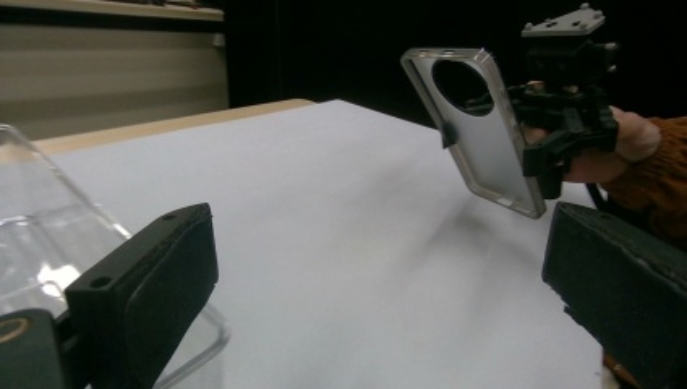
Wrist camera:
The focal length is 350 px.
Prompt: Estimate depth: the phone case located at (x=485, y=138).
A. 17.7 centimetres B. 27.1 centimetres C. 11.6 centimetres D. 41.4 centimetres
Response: B

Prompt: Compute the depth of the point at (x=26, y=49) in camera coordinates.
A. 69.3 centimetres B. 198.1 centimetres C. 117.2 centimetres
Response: C

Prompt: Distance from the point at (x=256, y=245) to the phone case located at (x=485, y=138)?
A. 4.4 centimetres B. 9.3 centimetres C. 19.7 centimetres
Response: C

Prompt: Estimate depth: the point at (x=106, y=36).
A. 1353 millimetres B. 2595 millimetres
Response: A

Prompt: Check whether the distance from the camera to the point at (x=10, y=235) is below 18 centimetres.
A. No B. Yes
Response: A

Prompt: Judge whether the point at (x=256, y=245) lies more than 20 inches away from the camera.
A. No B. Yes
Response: A

